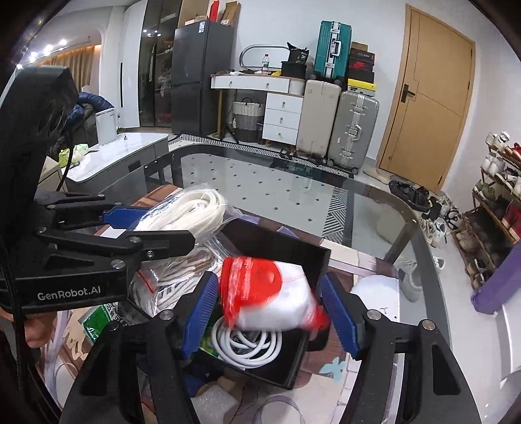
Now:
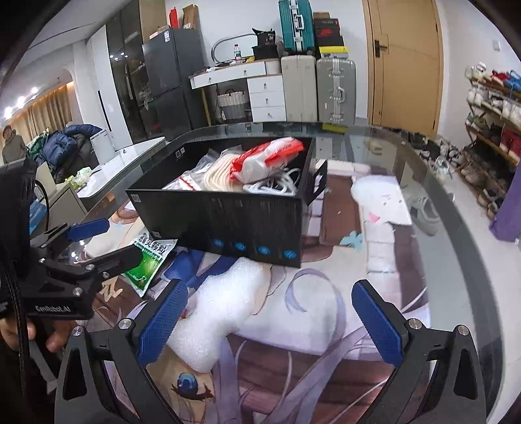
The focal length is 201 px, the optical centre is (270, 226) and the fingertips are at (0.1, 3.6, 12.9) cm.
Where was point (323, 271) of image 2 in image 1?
[295, 400]
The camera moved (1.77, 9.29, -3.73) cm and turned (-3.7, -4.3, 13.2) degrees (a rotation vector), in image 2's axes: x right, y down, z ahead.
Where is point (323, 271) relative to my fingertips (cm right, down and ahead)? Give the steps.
In image 1: (295, 400)
Lens distortion: too large to triangulate
Depth ≈ 16.6 cm
Right of the camera ≈ 4.6 cm
Down from the camera ≈ 3.9 cm
Offset = (right, down, depth) - fingertips = (4.6, 3.9, 16.6) - (0.1, 3.6, 12.9) = (4.5, 0.3, 3.7) cm
If I closed now, would that point be between the fingertips? no
